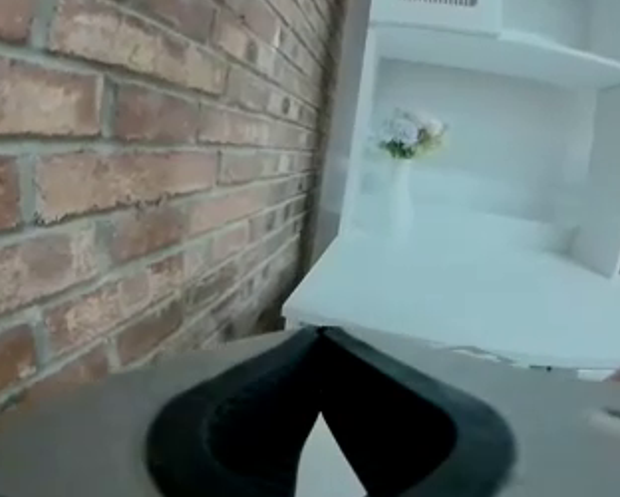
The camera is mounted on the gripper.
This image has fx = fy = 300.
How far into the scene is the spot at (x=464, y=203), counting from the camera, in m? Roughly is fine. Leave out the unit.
0.90
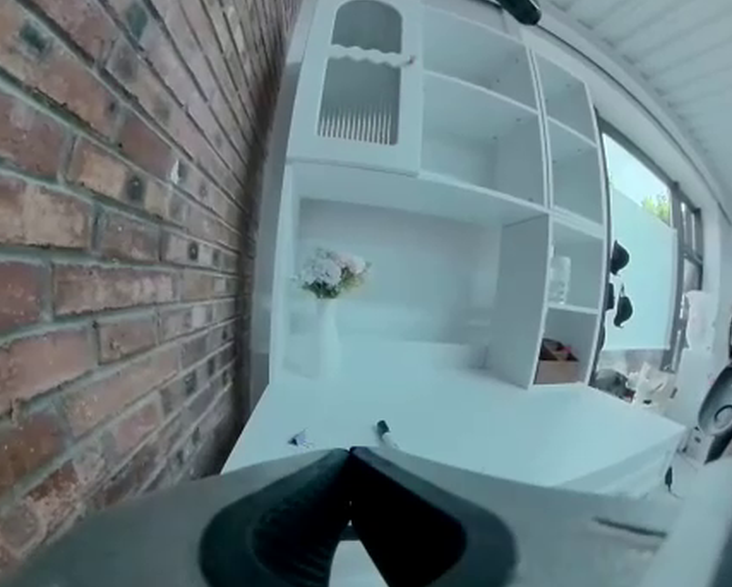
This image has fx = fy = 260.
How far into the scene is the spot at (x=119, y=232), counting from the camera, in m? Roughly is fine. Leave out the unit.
0.21
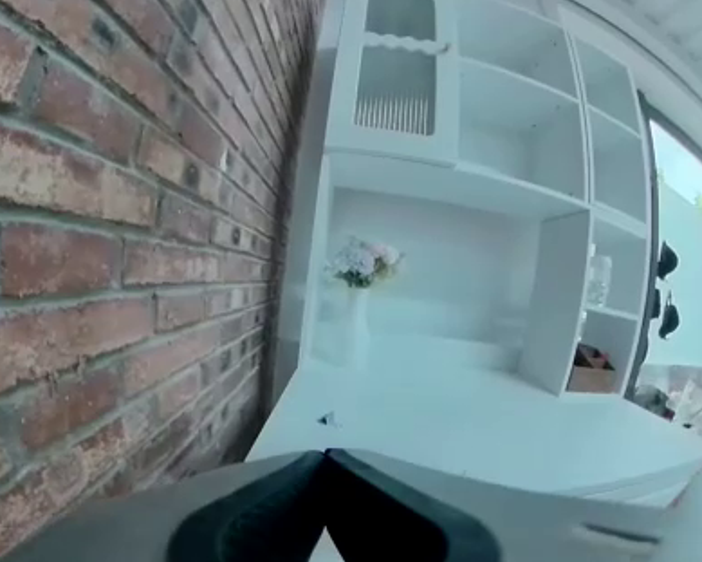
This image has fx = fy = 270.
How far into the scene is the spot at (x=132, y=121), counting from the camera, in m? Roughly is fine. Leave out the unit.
0.19
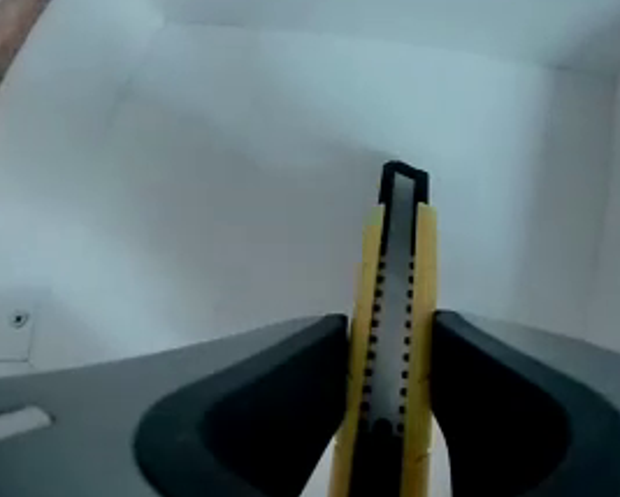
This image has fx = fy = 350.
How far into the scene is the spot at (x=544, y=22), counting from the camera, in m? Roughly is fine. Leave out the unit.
0.10
